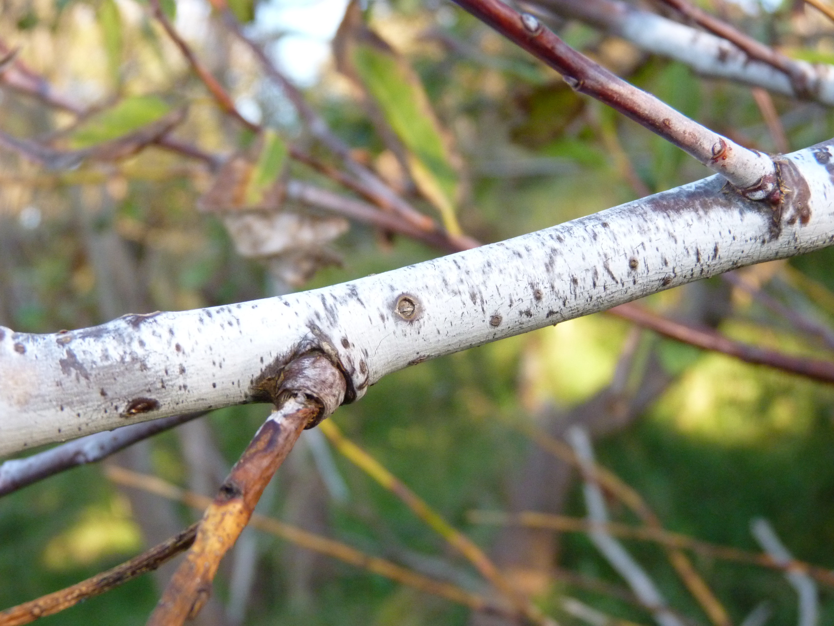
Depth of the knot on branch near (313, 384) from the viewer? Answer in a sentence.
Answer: The knot on branch near (313, 384) appears at a camera distance of 15.8 centimeters.
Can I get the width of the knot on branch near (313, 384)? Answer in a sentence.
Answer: A grasp on the knot on branch near (313, 384) requires a jaw opening of about 1.2 centimeters.
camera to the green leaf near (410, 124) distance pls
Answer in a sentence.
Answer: The distance from the camera to the green leaf near (410, 124) is 28.7 centimeters.
